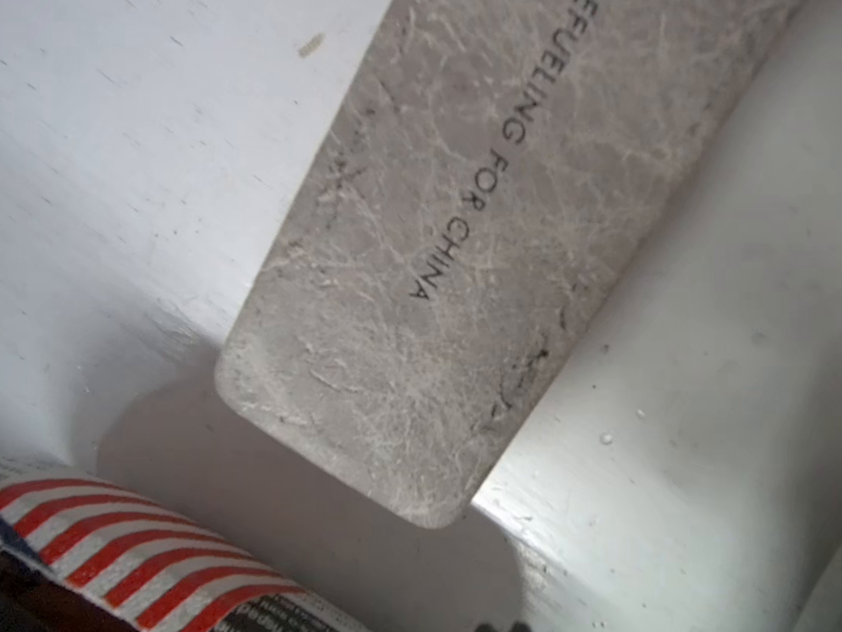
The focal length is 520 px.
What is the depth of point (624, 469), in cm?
14.7
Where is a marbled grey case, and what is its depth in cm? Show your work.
Position in the image: (515, 178)
Endpoints: (373, 39), (654, 224)
Apparent size = sqrt((654 - 373)^2 + (224 - 39)^2) = 336 px
Real size: about 6.4 cm
Depth = focal length * real size / apparent size = 520 * 6.4 / 336 = 9.9 cm
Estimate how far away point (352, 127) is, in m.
0.102
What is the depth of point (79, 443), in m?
0.156
